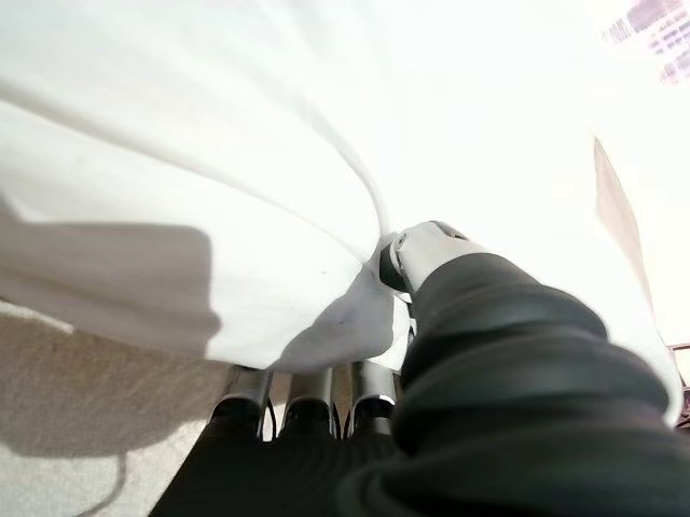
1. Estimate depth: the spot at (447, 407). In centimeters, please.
Roughly 4.8 cm from the viewpoint.
